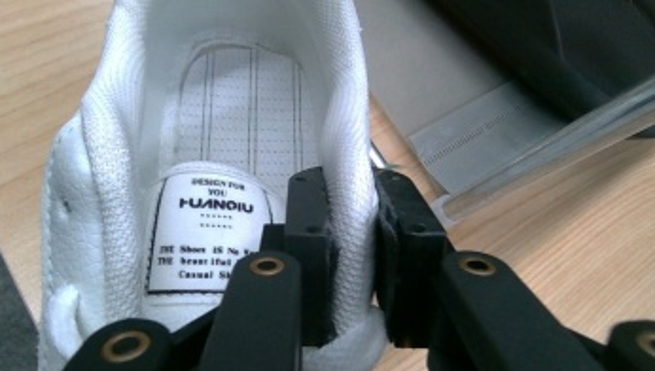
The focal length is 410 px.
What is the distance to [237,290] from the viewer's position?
6.7 cm

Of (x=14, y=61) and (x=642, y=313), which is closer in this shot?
(x=14, y=61)

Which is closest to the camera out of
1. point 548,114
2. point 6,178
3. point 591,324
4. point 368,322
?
point 368,322

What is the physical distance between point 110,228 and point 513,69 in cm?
22.2

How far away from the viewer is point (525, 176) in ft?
0.441

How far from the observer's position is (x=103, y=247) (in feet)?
0.294

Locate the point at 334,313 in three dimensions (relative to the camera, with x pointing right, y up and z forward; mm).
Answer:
(1, -28, 88)

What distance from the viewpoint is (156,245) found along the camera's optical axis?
0.097 meters

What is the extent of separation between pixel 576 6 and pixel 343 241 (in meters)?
0.222

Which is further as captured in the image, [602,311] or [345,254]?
[602,311]

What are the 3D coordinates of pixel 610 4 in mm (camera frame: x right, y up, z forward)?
(159, 102, 243)

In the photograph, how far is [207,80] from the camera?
0.553 ft

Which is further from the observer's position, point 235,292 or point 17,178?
point 17,178

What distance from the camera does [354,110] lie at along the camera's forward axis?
100 mm

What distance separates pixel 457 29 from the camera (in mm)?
247

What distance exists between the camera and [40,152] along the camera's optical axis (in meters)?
0.163

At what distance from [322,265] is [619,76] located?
219mm

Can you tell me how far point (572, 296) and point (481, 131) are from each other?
95mm

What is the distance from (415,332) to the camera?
0.084 meters

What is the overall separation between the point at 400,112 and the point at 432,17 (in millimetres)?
71

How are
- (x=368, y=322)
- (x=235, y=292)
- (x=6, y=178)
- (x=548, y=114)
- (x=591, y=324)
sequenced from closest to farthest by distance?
1. (x=235, y=292)
2. (x=368, y=322)
3. (x=6, y=178)
4. (x=591, y=324)
5. (x=548, y=114)

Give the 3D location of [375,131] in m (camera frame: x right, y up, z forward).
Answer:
(0.024, 0.027, 0.208)

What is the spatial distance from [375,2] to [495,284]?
0.208m
